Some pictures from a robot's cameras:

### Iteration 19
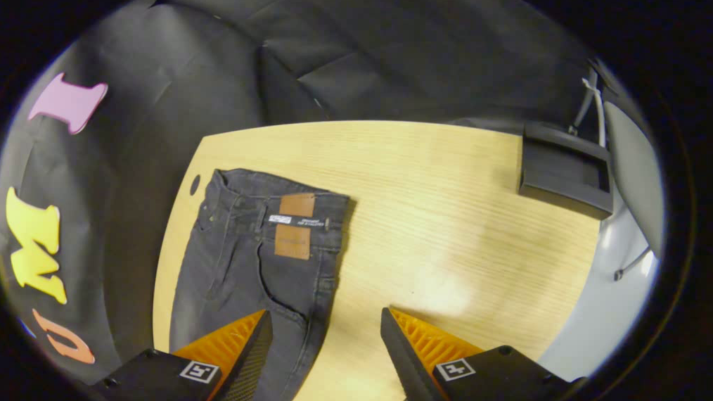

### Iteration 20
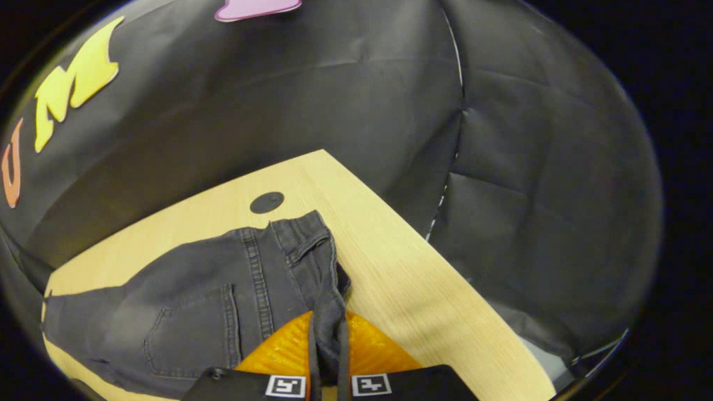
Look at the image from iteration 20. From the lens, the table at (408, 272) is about 18.4 centimetres away.
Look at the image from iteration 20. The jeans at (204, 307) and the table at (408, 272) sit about 19.3 centimetres from each other.
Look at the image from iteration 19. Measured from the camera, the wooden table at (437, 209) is 15.8 centimetres away.
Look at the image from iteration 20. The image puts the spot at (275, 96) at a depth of 37.4 centimetres.
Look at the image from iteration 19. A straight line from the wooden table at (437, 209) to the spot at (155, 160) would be 66.6 centimetres long.
